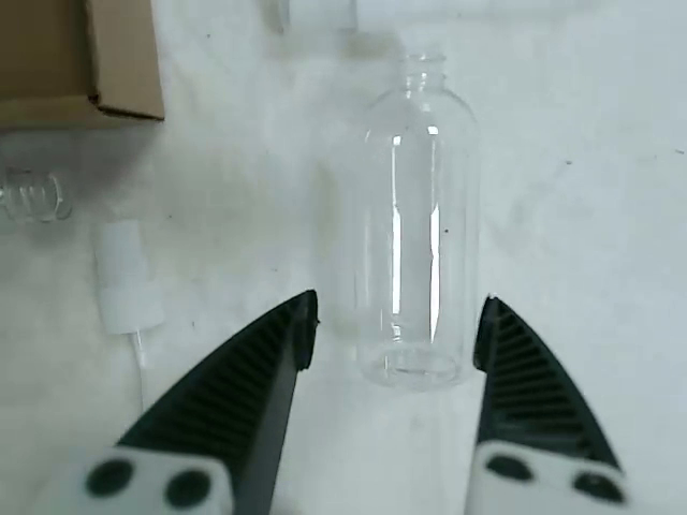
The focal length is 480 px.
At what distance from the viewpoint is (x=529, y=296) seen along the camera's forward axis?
0.193m

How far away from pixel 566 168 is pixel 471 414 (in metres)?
0.105

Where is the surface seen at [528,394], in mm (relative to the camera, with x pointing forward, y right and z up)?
(95, 34, -27)

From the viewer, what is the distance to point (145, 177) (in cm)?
19.0

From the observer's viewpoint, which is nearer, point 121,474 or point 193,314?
point 121,474

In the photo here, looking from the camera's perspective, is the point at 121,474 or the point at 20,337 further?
the point at 20,337

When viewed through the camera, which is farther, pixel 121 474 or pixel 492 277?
pixel 492 277

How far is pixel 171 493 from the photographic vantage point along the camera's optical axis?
0.070 metres

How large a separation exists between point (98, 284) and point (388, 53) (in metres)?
0.146

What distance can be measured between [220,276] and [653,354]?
176mm

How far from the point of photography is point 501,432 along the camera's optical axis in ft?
0.281

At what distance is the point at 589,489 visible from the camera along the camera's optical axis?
0.236 feet

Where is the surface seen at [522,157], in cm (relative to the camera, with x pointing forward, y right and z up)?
(18.6, 6.5, 3.9)

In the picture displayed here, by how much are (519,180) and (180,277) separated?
138mm

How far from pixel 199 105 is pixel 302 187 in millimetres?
50

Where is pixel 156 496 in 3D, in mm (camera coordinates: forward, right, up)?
(69, -28, -34)

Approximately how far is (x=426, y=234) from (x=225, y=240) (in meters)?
0.080

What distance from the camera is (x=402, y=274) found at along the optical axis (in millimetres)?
193

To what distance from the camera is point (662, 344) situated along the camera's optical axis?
19.3 centimetres

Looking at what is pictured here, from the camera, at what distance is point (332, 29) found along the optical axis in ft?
0.589

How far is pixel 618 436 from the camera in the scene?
19.9cm
